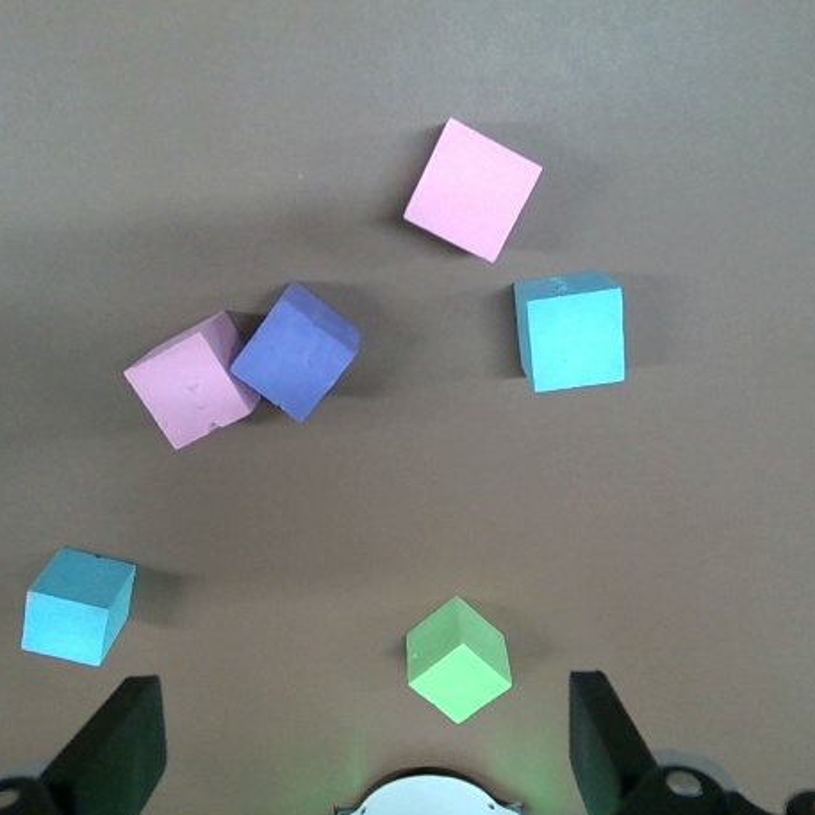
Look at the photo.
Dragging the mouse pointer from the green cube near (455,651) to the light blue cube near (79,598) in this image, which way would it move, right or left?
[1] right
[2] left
[2]
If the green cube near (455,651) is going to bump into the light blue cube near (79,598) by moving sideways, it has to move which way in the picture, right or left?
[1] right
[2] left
[2]
